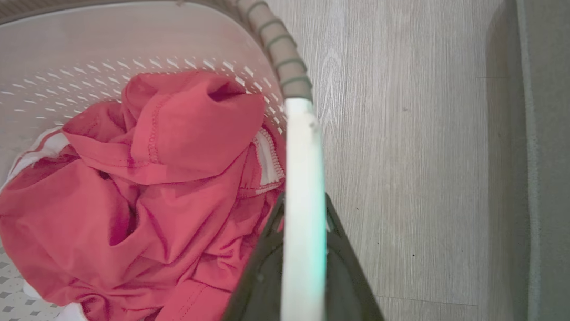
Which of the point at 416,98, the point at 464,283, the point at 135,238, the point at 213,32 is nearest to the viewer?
the point at 213,32

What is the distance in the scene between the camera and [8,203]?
0.19 metres

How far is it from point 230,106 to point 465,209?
1.163 feet

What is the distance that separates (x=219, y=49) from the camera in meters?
0.14

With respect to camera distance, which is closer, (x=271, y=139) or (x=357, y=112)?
(x=271, y=139)

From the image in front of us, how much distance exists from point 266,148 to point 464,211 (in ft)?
1.03

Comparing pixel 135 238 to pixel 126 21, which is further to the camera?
pixel 135 238

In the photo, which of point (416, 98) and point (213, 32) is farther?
point (416, 98)

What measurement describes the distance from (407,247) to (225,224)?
0.28m

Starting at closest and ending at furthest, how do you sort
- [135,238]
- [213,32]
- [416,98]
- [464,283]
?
[213,32] → [135,238] → [464,283] → [416,98]

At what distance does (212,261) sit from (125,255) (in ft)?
0.18

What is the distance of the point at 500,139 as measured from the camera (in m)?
0.35

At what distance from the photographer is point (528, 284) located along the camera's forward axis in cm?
20.6

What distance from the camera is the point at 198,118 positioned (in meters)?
0.14

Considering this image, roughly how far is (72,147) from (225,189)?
0.14 m

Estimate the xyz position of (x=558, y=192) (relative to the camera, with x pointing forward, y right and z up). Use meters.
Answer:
(0.180, 0.207, -0.024)

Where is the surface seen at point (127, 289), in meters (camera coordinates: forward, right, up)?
(0.185, -0.108, -0.089)

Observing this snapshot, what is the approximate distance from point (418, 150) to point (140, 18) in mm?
363

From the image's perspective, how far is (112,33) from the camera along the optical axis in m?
0.15

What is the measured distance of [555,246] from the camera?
18.2cm

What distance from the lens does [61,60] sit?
0.17 m

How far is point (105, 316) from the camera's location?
0.19 m

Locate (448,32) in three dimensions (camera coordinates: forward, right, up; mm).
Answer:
(389, 260, 203)
